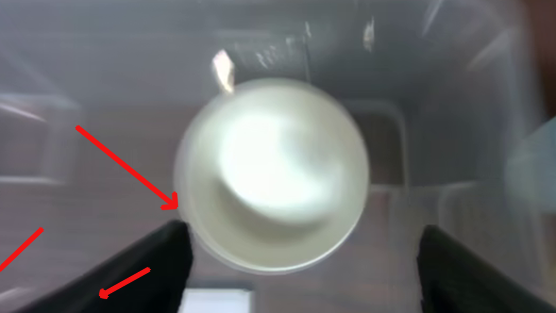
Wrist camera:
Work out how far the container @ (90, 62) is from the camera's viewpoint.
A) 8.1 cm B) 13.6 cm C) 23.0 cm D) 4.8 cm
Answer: C) 23.0 cm
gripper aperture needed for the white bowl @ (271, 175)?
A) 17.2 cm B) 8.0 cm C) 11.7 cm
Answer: C) 11.7 cm
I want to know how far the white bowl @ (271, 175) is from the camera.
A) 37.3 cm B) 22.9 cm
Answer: B) 22.9 cm
